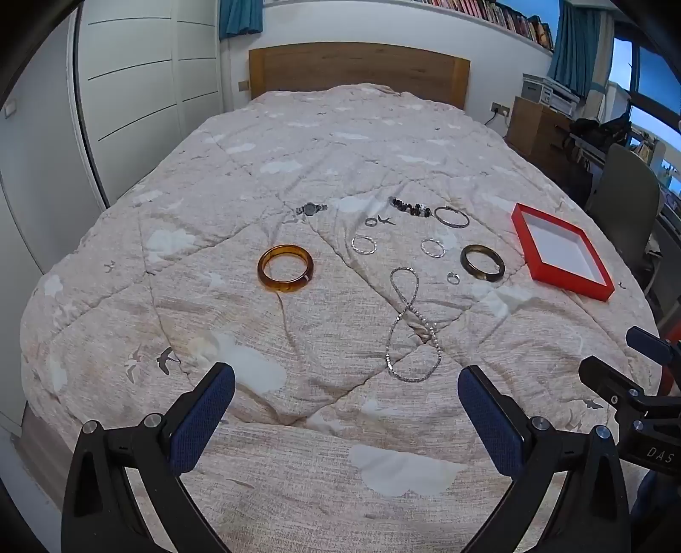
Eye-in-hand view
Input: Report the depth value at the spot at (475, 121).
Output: Approx. 1107mm
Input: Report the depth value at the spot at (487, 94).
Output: Approx. 1369mm
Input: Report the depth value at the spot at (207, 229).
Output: Approx. 394mm
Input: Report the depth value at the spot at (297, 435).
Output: Approx. 214mm
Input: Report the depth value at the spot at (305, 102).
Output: Approx. 1170mm
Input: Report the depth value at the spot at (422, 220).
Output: Approx. 436mm
